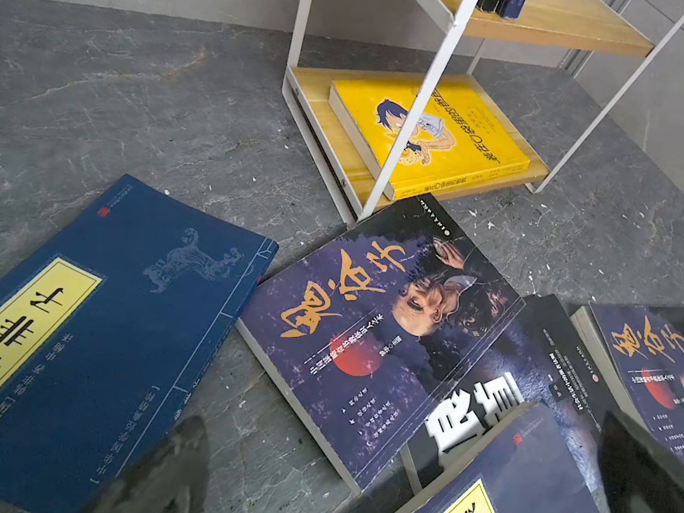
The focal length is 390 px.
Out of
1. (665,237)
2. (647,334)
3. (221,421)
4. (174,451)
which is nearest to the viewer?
(174,451)

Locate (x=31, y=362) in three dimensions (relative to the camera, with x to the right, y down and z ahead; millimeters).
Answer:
(-173, 54, 263)

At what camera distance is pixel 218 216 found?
0.36 metres

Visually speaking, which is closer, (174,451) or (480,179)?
(174,451)

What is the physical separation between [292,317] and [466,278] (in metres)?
0.16

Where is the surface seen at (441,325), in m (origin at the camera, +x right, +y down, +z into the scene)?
(0.082, 0.052, 0.316)

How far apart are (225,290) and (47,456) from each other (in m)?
0.12

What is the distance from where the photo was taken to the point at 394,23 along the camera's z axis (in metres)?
0.61

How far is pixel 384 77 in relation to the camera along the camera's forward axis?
1.463ft

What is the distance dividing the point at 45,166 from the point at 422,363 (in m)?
0.33

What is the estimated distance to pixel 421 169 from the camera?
1.252 feet

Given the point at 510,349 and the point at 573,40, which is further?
the point at 510,349

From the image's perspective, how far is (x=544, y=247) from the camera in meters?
0.45

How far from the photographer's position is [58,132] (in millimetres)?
365

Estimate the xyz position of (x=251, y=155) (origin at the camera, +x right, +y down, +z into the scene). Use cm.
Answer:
(-8.7, -9.6, 40.4)

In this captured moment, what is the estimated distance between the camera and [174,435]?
9.5 cm

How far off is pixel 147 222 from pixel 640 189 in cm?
71.2

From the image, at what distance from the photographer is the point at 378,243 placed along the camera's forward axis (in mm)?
349

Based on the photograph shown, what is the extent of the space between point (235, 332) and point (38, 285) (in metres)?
0.12

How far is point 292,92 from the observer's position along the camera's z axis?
460 millimetres

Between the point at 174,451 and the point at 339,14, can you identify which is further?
the point at 339,14

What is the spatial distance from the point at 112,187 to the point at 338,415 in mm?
234

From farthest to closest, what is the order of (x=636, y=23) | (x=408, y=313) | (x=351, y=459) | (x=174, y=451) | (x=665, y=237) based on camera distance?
(x=636, y=23), (x=665, y=237), (x=408, y=313), (x=351, y=459), (x=174, y=451)
